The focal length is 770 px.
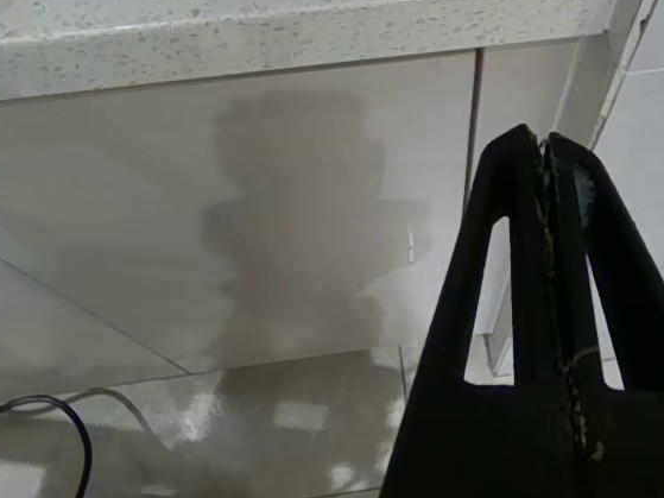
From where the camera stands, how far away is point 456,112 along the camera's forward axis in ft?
1.289

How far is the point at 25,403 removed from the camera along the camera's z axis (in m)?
1.082

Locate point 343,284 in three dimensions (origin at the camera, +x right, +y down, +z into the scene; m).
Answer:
(0.014, 0.032, 0.706)

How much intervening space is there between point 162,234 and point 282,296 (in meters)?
0.194

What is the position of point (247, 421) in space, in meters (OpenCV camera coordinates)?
(-0.101, 0.220, 1.028)

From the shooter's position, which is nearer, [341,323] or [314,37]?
[314,37]

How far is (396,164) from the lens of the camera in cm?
45.7

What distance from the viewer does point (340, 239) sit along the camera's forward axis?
0.582 m

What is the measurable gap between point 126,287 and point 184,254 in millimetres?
93

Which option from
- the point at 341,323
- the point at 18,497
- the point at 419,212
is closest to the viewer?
the point at 419,212

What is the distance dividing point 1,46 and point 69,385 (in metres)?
0.795

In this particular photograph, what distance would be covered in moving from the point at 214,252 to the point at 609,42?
1.237 ft

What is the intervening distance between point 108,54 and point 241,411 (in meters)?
0.781

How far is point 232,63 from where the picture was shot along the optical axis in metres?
0.311

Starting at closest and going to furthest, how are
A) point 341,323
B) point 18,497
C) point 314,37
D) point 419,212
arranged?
point 314,37, point 419,212, point 341,323, point 18,497

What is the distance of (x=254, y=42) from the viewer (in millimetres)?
298

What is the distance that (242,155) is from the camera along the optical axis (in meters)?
0.433

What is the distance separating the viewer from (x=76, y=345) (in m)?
0.839

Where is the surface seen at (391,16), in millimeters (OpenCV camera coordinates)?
(23, -89, 286)

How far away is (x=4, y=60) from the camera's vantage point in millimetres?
305

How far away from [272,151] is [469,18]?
0.562ft

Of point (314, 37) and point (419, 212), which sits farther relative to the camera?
point (419, 212)
